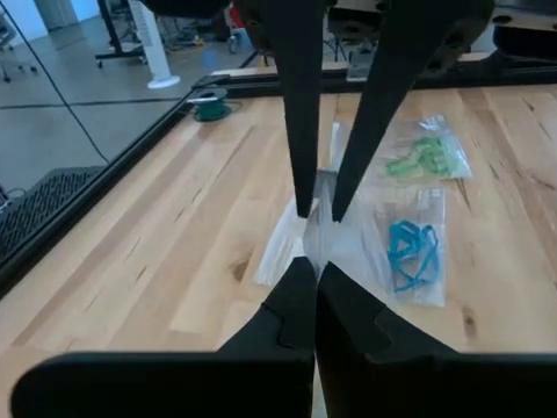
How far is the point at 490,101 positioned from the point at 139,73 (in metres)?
3.811

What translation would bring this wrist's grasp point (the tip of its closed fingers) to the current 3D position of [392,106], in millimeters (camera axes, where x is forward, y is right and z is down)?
(10, 26, -53)

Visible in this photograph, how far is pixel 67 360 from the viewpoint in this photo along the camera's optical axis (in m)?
0.034

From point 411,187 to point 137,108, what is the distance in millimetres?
2912

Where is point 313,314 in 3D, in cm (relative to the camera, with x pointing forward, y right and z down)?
(7.1, 0.7, 2.0)

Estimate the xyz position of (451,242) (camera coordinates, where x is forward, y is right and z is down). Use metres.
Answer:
(0.333, 0.155, 0.029)

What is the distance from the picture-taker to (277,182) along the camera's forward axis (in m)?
0.450

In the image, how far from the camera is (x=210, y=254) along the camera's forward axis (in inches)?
14.27

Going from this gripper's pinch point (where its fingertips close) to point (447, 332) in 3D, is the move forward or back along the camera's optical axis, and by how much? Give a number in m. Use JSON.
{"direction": "forward", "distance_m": 0.152}

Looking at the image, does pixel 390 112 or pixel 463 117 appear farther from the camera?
pixel 463 117

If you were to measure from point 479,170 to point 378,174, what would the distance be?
11.0cm

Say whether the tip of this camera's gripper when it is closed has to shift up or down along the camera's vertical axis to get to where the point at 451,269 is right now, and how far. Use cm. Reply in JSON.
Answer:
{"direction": "down", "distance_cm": 3.0}

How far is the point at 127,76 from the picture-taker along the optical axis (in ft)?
12.265

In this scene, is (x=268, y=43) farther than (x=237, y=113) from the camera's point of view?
No

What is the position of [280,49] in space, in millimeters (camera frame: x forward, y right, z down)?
(117, 1, -49)

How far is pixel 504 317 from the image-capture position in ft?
0.869

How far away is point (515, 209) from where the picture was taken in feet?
1.167

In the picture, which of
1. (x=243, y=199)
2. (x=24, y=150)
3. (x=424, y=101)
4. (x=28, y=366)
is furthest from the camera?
(x=24, y=150)

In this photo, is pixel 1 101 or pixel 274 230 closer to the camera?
pixel 274 230

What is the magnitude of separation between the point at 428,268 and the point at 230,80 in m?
0.570

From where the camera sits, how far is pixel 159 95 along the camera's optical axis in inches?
121.65

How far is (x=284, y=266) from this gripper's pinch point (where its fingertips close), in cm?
23.0

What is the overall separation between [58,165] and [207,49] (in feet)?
8.009

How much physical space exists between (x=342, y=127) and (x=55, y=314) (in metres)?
0.421

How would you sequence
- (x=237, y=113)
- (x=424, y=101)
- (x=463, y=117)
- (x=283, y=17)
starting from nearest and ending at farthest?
(x=283, y=17), (x=463, y=117), (x=424, y=101), (x=237, y=113)

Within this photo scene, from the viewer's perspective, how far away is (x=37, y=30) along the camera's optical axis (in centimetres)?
446.0

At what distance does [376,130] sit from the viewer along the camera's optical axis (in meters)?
0.122
